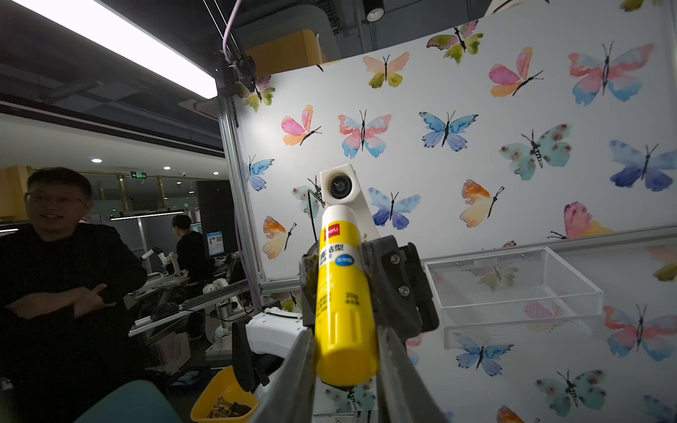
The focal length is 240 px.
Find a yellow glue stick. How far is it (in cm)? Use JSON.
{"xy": [344, 314], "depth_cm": 9.4}
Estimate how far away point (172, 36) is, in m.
0.47
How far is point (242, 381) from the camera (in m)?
0.39
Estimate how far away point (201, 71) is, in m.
0.53
